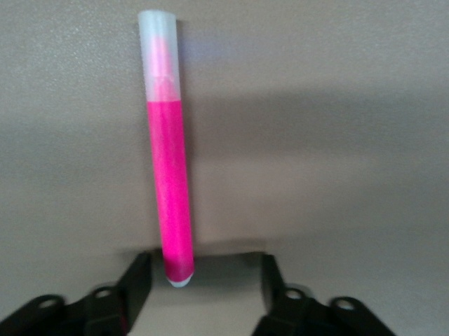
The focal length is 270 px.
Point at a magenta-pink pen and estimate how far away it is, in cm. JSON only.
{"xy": [156, 24], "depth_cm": 10.7}
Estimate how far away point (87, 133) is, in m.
0.129
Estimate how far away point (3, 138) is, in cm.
12.9
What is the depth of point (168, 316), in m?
0.161
